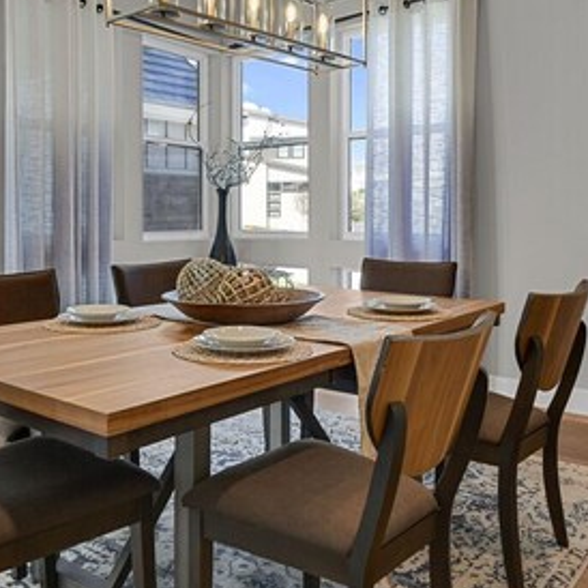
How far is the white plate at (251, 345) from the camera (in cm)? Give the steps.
Endpoints: (195, 343), (294, 343)
True size ≈ 24.1 cm
Size in pixels = 294 - 195 = 99 px
Focal length ≈ 710 px
Distance from the camera = focal length × true size / size in pixels = 710 × 24.1 / 99 = 172.8 cm
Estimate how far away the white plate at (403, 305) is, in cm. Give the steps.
Endpoints: (364, 306), (434, 306)
True size ≈ 23.5 cm
Size in pixels = 434 - 364 = 70 px
Distance from the camera = focal length × true size / size in pixels = 710 × 23.5 / 70 = 238.4 cm
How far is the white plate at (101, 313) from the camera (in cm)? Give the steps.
Endpoints: (65, 314), (128, 314)
True size ≈ 19.9 cm
Size in pixels = 128 - 65 = 63 px
Distance from the camera = focal length × true size / size in pixels = 710 × 19.9 / 63 = 224.3 cm
